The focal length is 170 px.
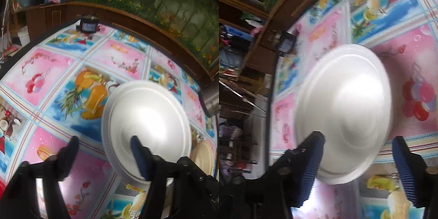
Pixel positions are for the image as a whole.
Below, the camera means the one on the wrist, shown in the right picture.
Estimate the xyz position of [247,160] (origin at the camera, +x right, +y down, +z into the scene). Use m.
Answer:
(-1.669, 1.046, 2.957)

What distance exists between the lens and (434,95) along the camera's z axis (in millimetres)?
138

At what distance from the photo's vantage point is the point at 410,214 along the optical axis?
13.2 centimetres

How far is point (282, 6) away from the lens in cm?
106.7

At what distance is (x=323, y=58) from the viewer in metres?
0.204

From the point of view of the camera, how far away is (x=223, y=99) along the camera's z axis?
3238 mm

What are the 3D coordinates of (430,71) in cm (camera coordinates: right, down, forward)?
(10.5, -3.9, 14.5)

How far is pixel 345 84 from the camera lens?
22.3 centimetres

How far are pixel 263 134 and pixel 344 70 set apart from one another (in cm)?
289.8

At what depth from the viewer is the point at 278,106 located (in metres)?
0.433

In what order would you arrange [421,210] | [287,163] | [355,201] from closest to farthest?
[287,163] → [421,210] → [355,201]

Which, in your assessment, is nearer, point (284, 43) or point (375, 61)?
point (375, 61)

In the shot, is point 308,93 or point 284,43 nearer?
point 308,93

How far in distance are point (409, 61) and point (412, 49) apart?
16mm

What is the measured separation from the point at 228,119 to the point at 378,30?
4654 millimetres

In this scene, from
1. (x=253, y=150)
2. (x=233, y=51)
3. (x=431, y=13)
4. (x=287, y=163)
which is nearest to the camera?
(x=287, y=163)

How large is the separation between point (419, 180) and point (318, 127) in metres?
0.171

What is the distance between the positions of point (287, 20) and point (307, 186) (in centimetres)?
141.3

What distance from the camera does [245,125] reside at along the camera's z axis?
3939mm

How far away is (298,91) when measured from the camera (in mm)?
354

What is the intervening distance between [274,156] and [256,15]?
4.054ft

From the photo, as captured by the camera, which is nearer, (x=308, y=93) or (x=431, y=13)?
(x=431, y=13)

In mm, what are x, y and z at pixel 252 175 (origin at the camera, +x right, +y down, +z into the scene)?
(-1671, 1414, 3077)
